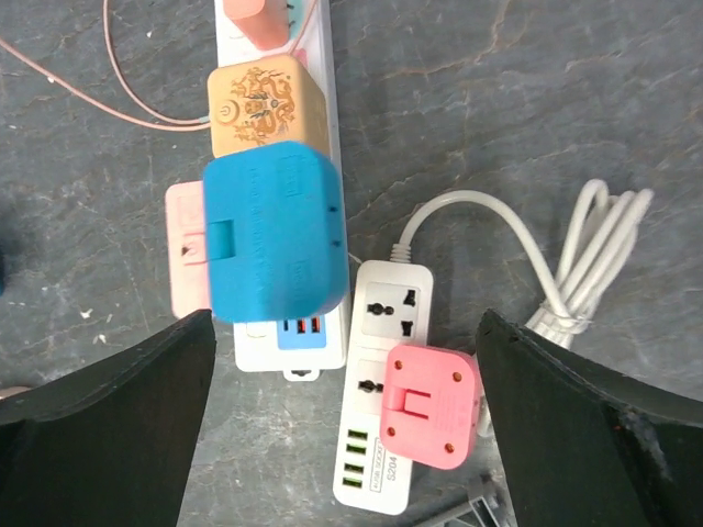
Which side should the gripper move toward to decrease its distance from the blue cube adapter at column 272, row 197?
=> Left
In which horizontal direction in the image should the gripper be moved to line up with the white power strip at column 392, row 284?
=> Right
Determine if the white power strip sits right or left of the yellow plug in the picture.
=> Right
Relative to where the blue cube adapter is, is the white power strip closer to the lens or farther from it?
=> Farther
